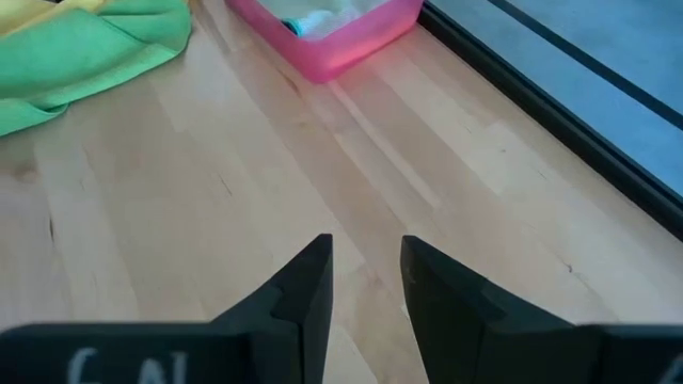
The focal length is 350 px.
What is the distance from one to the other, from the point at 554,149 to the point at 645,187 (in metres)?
0.082

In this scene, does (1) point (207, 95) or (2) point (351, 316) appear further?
(1) point (207, 95)

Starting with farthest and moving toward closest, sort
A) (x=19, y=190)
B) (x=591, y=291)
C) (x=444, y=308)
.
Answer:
1. (x=19, y=190)
2. (x=591, y=291)
3. (x=444, y=308)

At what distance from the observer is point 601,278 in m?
0.293

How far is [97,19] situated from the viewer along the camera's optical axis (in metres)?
0.414

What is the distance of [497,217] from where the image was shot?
12.72 inches

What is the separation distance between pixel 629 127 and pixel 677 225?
4.550 feet

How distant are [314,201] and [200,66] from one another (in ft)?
0.800

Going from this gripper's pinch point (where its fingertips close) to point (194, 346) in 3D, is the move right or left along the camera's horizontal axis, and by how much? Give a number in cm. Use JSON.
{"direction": "left", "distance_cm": 2.5}

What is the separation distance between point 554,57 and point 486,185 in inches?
63.09

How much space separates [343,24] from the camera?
383mm

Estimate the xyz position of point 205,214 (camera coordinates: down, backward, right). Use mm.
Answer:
(24, -338, -131)

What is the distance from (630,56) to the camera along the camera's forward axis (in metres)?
1.543

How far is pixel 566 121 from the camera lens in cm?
35.4

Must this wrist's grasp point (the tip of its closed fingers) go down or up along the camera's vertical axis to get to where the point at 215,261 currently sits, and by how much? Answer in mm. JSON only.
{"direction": "down", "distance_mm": 47}

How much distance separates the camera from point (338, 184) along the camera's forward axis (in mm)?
348

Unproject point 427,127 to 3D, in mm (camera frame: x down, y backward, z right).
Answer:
(-68, -374, 95)

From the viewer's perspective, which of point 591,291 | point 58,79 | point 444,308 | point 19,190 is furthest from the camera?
point 58,79

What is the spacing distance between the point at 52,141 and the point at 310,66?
305mm

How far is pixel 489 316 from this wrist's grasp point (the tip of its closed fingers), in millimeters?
52

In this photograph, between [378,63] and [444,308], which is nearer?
[444,308]

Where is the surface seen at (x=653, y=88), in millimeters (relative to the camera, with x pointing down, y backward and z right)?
(-433, -1455, 1336)

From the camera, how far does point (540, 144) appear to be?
1.176 ft

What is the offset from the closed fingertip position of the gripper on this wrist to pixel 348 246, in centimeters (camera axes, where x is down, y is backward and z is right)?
(3.3, -20.8, -0.2)

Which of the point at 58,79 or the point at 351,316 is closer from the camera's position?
the point at 351,316

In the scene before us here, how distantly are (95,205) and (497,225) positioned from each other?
0.396m

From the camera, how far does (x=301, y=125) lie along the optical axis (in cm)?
38.4
